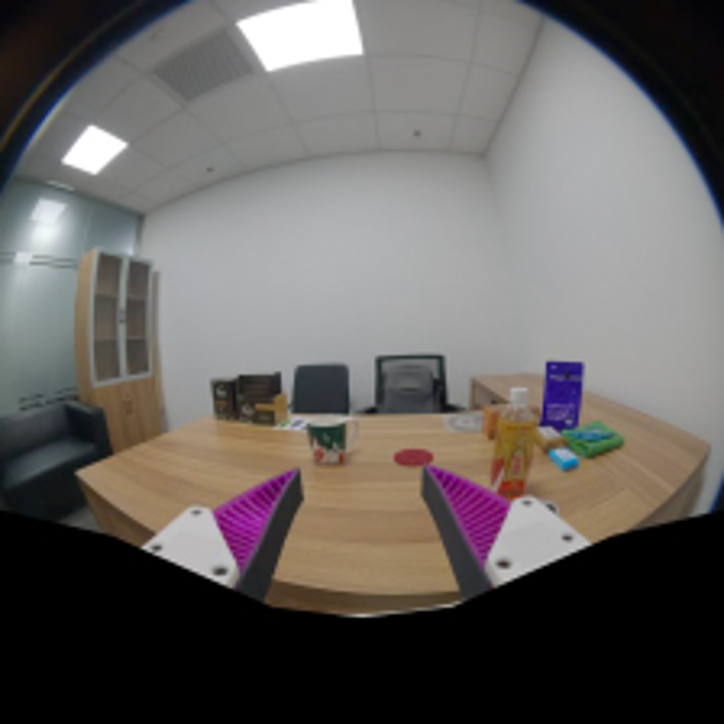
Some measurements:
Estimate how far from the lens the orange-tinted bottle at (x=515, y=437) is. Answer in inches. approximately 14.9 in
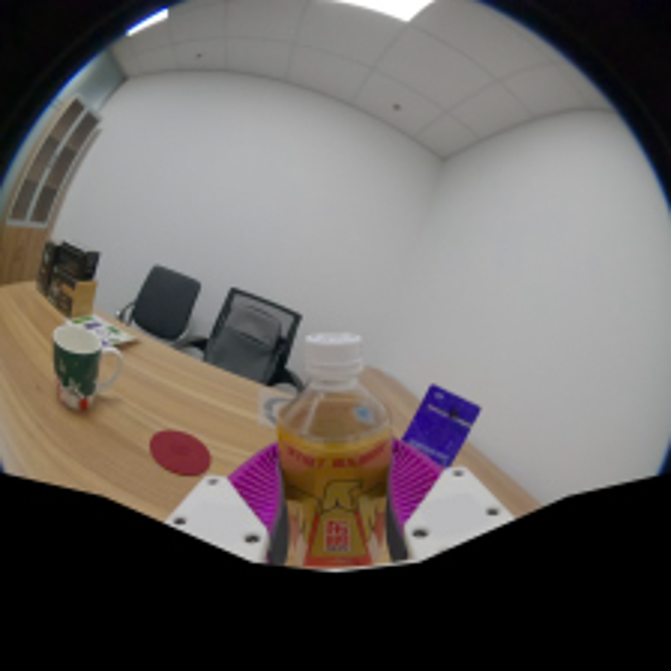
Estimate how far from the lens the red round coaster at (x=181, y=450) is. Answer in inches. approximately 11.2 in
